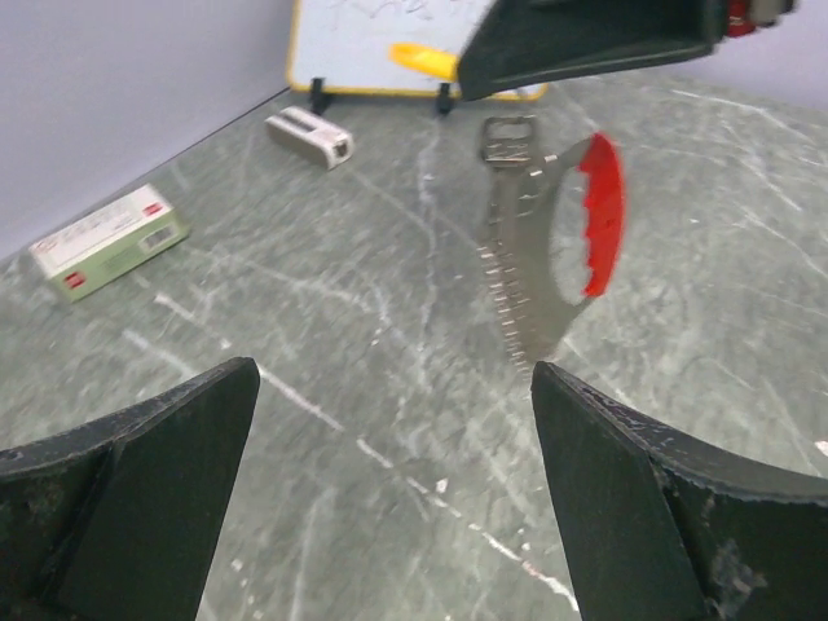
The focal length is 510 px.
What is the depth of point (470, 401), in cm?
35.0
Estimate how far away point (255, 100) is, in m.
0.647
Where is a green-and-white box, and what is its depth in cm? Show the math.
Pixel: (136, 227)
Endpoints: (46, 277), (172, 207)
Span in the image = sqrt((172 - 46)**2 + (277 - 207)**2) = 144 px
Real span ~ 11.3 cm
Distance = focal length * real span / span in the image = 510 * 11.3 / 144 = 40.0 cm
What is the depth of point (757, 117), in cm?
54.9
